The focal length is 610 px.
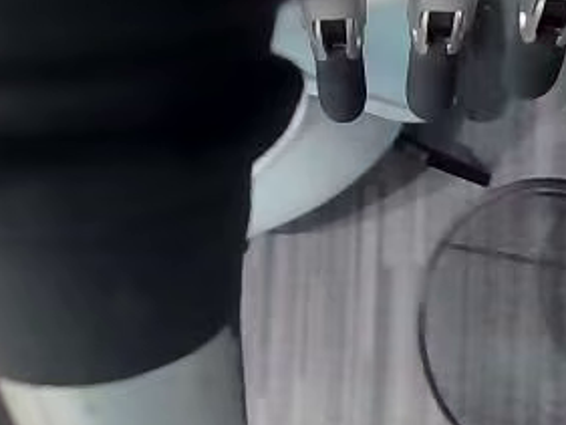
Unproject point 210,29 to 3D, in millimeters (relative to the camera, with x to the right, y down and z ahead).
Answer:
(-6, -15, 51)

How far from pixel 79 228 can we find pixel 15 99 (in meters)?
0.011

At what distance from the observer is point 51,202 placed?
51 millimetres

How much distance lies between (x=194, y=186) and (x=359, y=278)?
879 mm

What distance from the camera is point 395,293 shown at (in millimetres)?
849

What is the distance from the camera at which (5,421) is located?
1325 mm

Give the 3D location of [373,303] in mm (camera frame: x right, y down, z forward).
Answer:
(135, 134, 882)

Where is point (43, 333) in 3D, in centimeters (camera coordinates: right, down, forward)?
(-2.3, 1.2, 5.9)

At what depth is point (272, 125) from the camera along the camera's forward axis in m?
0.062

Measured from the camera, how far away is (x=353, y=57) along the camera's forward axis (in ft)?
0.459

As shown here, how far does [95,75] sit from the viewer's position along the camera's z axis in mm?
48

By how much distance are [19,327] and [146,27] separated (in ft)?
0.101

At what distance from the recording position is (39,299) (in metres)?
0.057

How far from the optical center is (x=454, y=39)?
141mm

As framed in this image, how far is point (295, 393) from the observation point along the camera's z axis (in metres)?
1.003
